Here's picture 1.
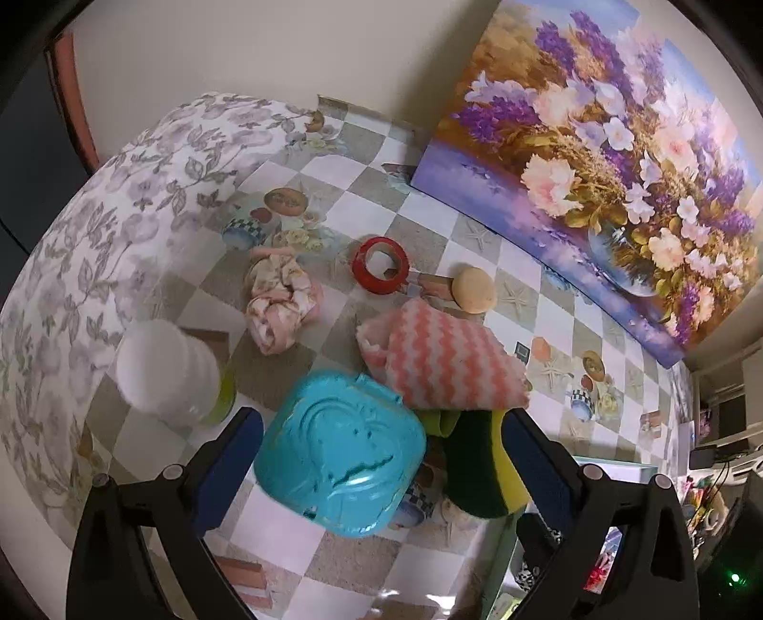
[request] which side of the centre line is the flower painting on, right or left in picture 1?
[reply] Right
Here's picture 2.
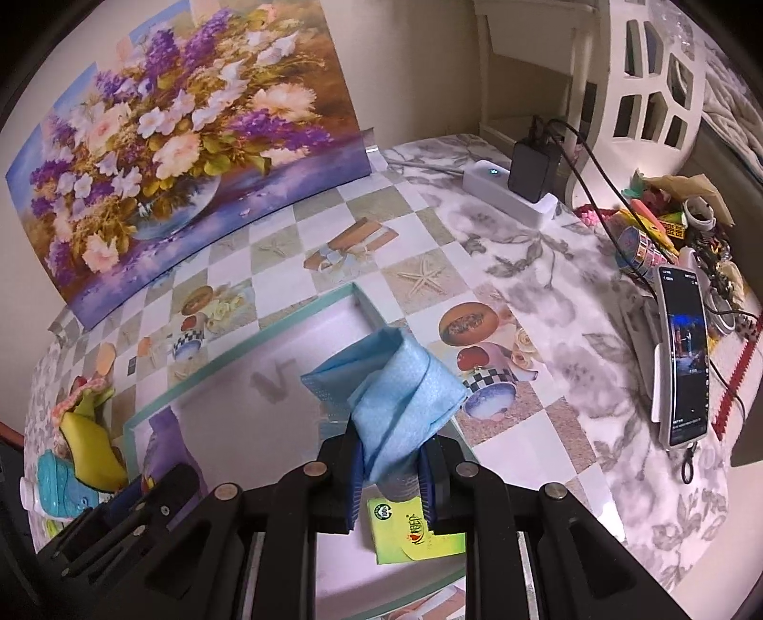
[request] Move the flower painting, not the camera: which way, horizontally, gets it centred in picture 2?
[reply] Right
